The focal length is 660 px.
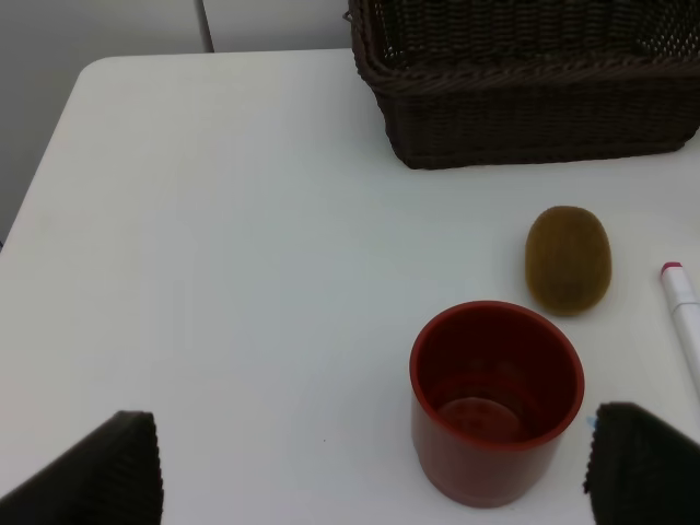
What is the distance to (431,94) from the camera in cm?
46.4

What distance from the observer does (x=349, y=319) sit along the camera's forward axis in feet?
1.506

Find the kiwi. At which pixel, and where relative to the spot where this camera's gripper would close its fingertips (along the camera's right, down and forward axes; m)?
(567,258), offset (0.136, -0.035, 0.316)

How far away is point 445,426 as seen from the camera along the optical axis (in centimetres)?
31.4

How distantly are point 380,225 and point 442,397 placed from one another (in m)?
0.167

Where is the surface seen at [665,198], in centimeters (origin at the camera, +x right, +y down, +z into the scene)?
(24.2, -5.4, 52.5)

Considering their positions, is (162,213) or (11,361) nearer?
(11,361)

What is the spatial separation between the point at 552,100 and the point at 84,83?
0.439 metres

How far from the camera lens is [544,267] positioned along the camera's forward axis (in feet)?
1.460

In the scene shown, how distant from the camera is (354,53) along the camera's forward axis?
498mm

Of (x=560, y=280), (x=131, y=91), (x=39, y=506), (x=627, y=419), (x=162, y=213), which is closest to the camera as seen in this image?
(x=39, y=506)

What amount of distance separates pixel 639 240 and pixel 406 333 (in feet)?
0.635

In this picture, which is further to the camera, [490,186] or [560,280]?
[490,186]

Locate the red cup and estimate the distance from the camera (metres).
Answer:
(498,404), 0.399 metres

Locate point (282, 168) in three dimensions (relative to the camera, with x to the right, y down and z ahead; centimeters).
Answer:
(-6.2, -8.3, 56.2)

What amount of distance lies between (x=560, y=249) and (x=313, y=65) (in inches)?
13.23

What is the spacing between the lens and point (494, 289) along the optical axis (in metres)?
0.473

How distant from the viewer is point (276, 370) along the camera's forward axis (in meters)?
0.435

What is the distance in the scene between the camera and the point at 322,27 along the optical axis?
0.671 meters
